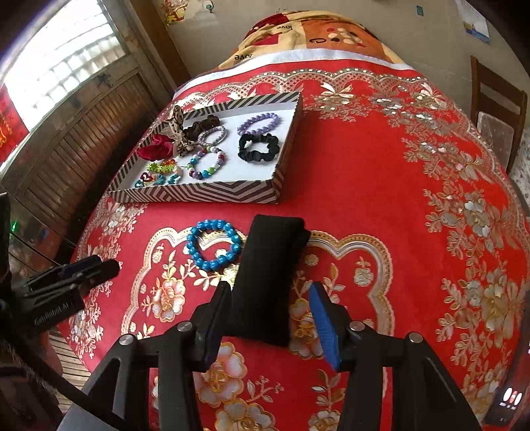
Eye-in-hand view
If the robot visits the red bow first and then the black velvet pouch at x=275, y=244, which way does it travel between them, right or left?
Right.
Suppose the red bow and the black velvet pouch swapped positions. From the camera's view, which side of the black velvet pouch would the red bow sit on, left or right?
Right.
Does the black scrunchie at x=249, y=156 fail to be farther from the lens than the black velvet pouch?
No.
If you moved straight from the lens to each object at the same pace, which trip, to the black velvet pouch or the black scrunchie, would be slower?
The black scrunchie.
